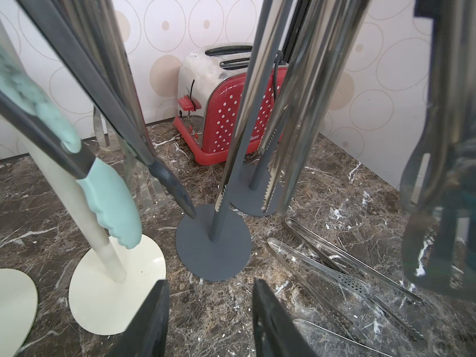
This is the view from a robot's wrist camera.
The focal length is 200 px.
Input: How far forward along the gripper's axis does the round rack bases near (214, 246) sit relative to the gripper's fingertips, in millimetres? A rough figure will do.
Output: about 204 mm
